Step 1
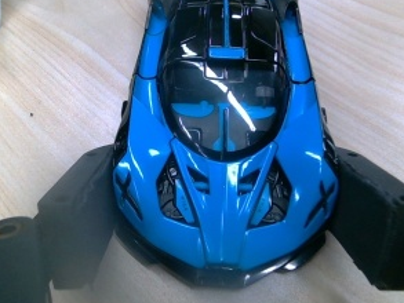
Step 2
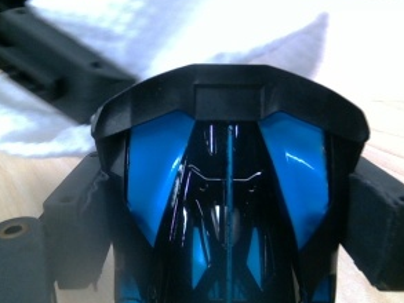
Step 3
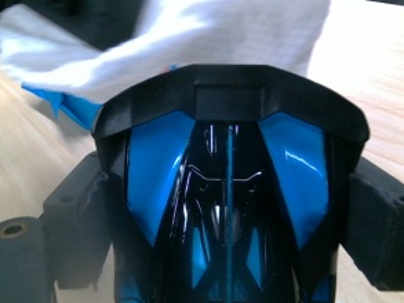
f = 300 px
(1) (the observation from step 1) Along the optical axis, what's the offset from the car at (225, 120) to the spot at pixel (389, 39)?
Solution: Roughly 6.9 cm farther from the camera.
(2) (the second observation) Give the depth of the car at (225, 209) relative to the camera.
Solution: 7.4 cm, roughly.
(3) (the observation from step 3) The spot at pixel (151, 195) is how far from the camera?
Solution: Somewhere near 7.3 cm.
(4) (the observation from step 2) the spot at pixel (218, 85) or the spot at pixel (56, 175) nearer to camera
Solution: It's the spot at pixel (218, 85).
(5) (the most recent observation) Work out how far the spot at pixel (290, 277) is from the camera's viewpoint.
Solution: About 7.6 cm.
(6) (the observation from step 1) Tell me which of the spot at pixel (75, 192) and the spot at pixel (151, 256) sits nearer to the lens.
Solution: Closer: the spot at pixel (75, 192)
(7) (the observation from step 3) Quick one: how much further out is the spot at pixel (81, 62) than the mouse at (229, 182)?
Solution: By about 2.9 cm.
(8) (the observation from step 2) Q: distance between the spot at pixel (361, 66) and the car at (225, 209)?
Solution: Around 27.4 cm, point to point.
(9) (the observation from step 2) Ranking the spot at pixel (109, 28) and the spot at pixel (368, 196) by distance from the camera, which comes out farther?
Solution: Looks like the spot at pixel (109, 28).
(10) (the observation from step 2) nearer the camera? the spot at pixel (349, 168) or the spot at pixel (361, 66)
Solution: The spot at pixel (349, 168) is the nearer one.
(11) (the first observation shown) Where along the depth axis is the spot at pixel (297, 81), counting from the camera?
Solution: I'd estimate 8.8 cm.
